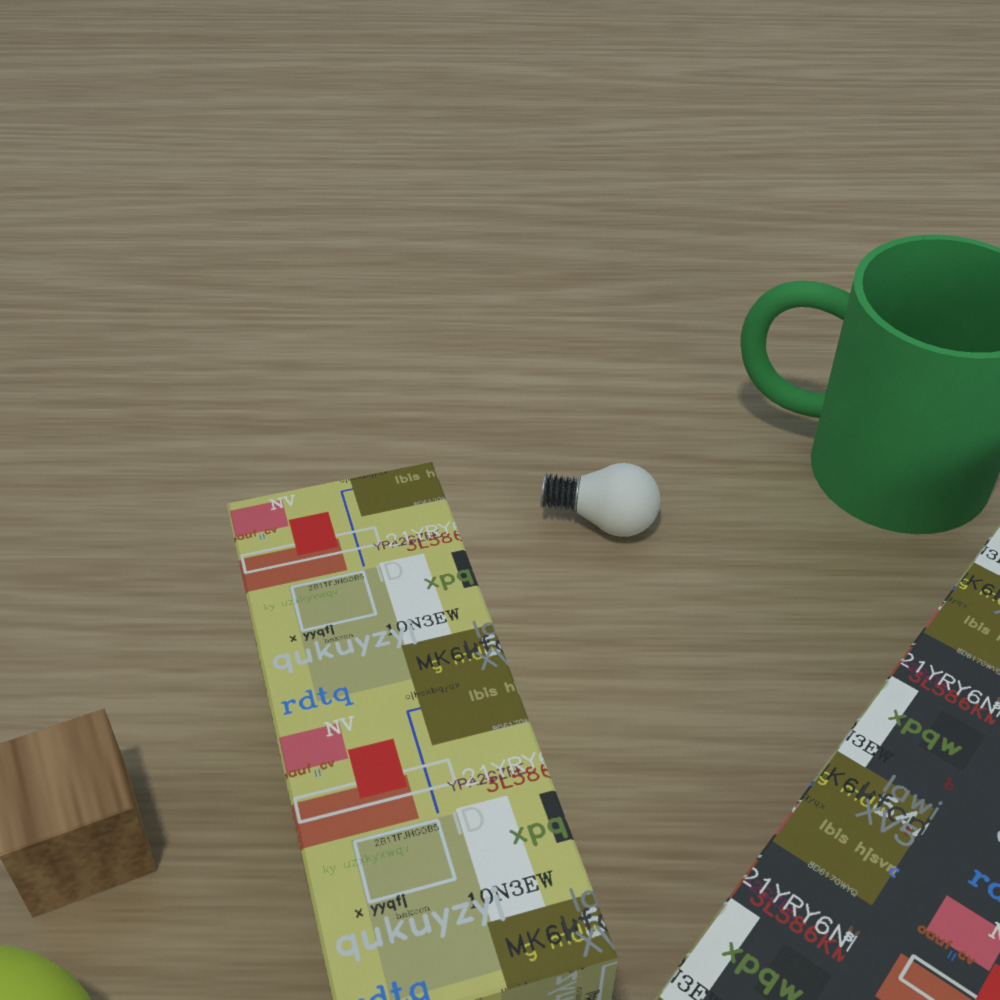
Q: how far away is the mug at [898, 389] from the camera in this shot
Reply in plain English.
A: The mug at [898, 389] sits about 46.0 cm away.
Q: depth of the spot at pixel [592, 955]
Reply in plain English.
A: The camera is 29.6 cm from the spot at pixel [592, 955].
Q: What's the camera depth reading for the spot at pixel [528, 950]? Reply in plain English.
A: Roughly 29.7 cm.
